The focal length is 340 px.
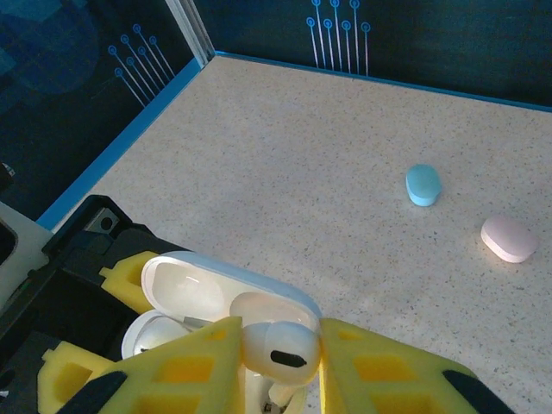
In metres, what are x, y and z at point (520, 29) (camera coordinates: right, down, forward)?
(0.330, -0.245, 0.453)

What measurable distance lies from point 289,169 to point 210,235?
16.7 centimetres

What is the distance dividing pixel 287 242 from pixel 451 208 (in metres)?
0.228

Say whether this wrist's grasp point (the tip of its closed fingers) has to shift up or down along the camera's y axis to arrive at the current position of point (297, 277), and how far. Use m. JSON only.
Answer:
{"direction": "down", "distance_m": 0.055}

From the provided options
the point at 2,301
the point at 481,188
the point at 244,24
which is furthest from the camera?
the point at 244,24

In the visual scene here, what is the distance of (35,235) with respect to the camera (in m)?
0.136

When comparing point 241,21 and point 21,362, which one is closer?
point 21,362

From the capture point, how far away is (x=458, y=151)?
0.495 meters

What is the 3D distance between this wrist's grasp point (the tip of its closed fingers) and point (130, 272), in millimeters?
66

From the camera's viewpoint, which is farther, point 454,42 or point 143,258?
point 454,42

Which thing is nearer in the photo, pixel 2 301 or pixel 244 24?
pixel 2 301

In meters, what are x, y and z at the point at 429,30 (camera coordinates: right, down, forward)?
(0.236, -0.280, 0.520)

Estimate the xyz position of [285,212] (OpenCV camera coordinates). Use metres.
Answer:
(0.012, 0.003, 0.517)

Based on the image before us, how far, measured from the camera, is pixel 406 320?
0.392 meters

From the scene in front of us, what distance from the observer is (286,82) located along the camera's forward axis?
68.6 cm

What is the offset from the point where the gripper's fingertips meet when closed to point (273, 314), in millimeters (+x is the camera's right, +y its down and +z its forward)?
(-2, -5, 4)

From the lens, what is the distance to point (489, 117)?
0.512 meters

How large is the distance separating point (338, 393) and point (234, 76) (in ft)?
2.519

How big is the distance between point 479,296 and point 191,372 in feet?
1.337

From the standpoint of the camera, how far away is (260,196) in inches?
21.52

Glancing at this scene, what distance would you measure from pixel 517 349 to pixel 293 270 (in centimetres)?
26.3

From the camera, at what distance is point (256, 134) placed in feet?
2.058

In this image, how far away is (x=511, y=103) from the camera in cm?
52.4

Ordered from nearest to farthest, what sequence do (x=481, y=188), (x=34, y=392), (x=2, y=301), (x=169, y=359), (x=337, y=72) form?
(x=169, y=359) < (x=34, y=392) < (x=2, y=301) < (x=481, y=188) < (x=337, y=72)

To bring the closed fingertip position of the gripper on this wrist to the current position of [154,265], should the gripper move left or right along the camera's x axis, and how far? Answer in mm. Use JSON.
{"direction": "left", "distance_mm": 40}

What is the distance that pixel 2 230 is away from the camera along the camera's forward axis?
11.7cm

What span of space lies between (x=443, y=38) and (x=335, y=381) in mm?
597
